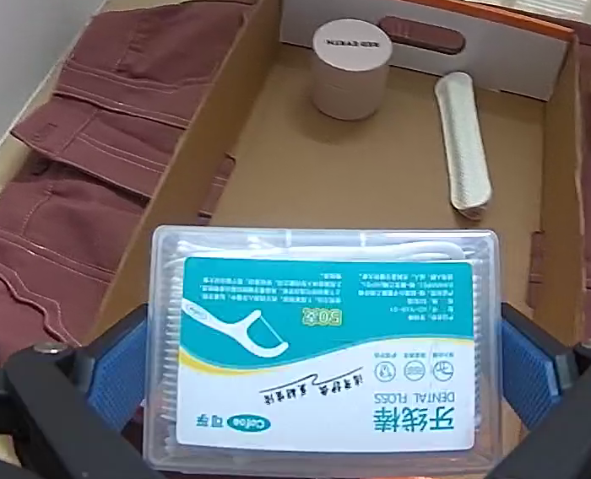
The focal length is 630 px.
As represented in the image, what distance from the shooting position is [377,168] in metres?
0.425

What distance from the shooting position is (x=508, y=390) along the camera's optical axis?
0.421ft

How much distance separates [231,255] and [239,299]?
10mm

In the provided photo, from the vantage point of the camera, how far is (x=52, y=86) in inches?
18.55

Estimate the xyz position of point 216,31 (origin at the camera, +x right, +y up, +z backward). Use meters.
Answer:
(-0.064, 0.165, -0.485)

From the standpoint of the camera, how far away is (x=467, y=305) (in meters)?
0.136

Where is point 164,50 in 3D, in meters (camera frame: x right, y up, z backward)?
(-0.104, 0.146, -0.471)

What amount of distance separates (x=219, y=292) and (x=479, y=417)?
6.3 centimetres

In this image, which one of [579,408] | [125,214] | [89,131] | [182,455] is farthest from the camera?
[89,131]

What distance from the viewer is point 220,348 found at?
0.444 ft

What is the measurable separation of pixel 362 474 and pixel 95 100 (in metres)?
0.385

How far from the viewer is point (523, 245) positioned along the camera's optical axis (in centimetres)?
39.5

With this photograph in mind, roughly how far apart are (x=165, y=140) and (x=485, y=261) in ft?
1.074

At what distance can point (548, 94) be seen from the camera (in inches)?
17.84

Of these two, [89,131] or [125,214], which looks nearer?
[125,214]

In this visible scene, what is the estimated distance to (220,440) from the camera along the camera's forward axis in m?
0.131

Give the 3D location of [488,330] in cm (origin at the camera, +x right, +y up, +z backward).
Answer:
(4.2, -2.1, -13.5)

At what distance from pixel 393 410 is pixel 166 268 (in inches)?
2.30

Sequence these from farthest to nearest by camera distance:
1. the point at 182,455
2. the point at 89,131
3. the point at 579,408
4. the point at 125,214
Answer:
1. the point at 89,131
2. the point at 125,214
3. the point at 182,455
4. the point at 579,408

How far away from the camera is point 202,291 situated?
13.9 cm

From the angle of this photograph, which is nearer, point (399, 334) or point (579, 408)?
point (579, 408)

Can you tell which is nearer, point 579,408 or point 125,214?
point 579,408

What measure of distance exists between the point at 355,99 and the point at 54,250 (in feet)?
0.740
